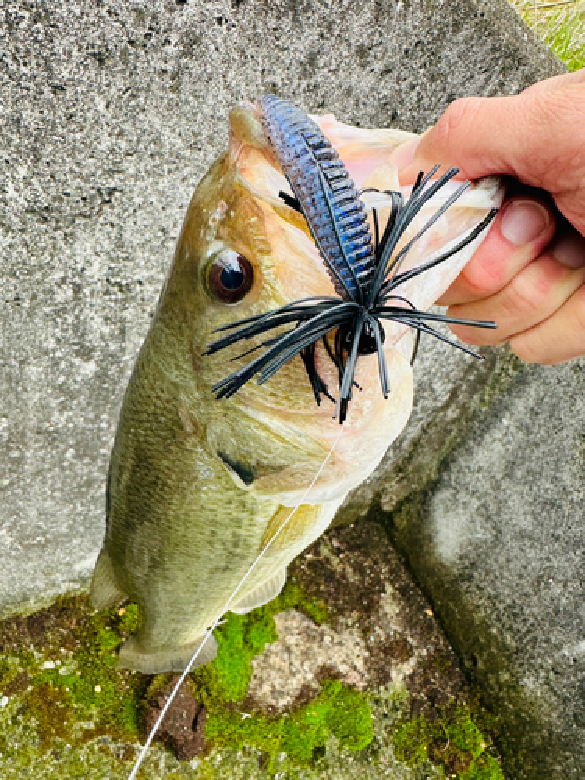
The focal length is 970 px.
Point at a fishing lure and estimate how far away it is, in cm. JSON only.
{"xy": [343, 264], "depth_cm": 28.0}
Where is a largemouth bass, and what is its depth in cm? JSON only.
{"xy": [270, 426], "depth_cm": 34.8}
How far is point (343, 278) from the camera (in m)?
0.282
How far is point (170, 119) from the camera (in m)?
0.465
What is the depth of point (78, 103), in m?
0.437
